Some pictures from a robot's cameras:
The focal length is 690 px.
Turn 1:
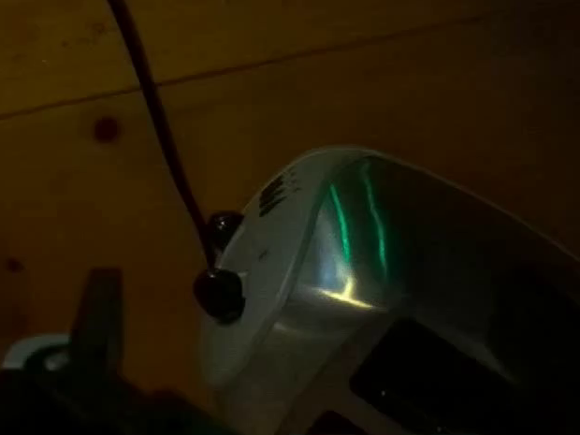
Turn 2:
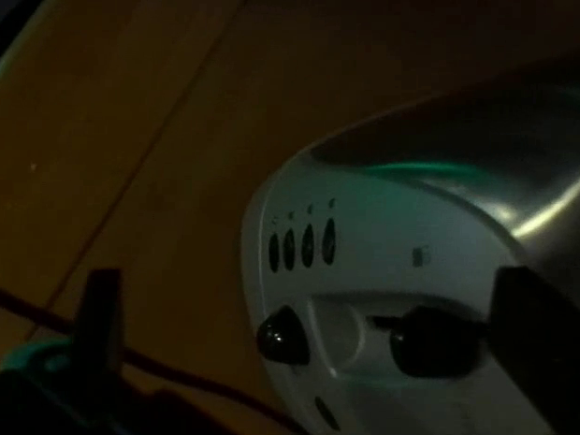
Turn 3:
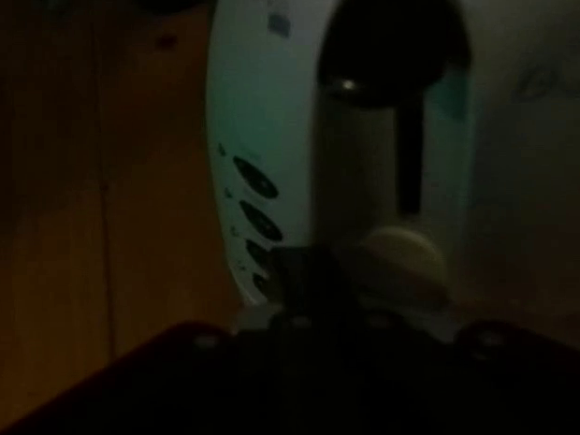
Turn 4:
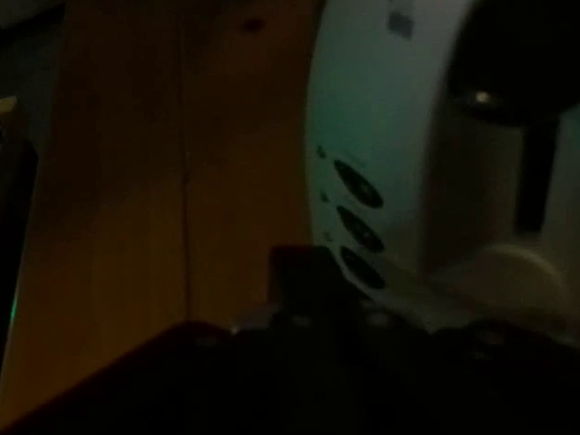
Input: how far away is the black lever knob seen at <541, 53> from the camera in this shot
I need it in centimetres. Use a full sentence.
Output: The black lever knob seen at <541, 53> sits 10.5 cm from the camera.
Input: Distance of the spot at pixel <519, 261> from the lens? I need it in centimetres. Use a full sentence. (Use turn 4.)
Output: The spot at pixel <519, 261> sits 16.2 cm from the camera.
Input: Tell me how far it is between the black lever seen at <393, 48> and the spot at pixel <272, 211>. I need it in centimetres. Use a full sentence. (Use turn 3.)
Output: The estimated distance from the spot at pixel <272, 211> to the black lever seen at <393, 48> is 6.4 cm.
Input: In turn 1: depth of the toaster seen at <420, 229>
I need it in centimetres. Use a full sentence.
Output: The toaster seen at <420, 229> sits 30.4 cm from the camera.
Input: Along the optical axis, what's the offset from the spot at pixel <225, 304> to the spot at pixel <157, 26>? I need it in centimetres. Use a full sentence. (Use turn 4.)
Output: The distance from the camera to the spot at pixel <157, 26> minus the distance to the spot at pixel <225, 304> comes out to 13.6 cm.
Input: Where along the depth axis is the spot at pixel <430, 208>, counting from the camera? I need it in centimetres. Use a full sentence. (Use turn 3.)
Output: The spot at pixel <430, 208> sits 16.2 cm from the camera.
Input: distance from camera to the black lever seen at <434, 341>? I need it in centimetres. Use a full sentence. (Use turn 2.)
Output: The distance between the lens and the black lever seen at <434, 341> is 20.7 cm.
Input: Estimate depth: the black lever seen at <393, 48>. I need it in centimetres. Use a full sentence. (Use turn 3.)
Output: The black lever seen at <393, 48> has a depth from the camera of 11.5 cm.
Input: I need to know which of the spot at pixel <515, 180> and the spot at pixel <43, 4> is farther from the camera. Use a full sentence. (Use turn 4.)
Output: Between the spot at pixel <43, 4> and the spot at pixel <515, 180>, the one that lies farther from the camera is the spot at pixel <43, 4>.
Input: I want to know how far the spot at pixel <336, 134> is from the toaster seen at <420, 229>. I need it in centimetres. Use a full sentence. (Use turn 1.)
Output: The estimated distance from the toaster seen at <420, 229> to the spot at pixel <336, 134> is 14.3 cm.
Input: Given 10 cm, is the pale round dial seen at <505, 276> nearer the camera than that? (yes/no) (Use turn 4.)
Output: no
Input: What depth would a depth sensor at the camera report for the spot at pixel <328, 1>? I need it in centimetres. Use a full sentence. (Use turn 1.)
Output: In camera coordinates, the spot at pixel <328, 1> has a depth of 41.4 cm.
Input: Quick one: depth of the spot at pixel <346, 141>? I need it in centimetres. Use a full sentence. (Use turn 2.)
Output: The spot at pixel <346, 141> is at a depth of 29.3 cm.
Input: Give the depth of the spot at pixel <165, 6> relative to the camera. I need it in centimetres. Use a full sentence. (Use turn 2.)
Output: The spot at pixel <165, 6> lies at roughly 34.6 cm from the camera.
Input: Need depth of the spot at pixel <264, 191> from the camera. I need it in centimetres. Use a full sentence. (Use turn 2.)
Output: From where the picture was taken, the spot at pixel <264, 191> is about 31.9 cm away.
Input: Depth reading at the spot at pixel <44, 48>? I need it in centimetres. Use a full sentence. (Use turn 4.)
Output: The spot at pixel <44, 48> sits 197.4 cm from the camera.
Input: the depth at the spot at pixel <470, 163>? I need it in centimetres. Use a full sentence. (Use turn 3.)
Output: The camera's distance to the spot at pixel <470, 163> comes out to 13.0 cm.
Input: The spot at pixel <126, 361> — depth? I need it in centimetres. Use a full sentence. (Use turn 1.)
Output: The spot at pixel <126, 361> lies at roughly 47.8 cm from the camera.
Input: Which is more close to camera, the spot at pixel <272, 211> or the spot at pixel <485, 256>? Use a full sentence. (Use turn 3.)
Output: Checking the spot at pixel <272, 211> against the spot at pixel <485, 256>, the one with less depth is the spot at pixel <485, 256>.
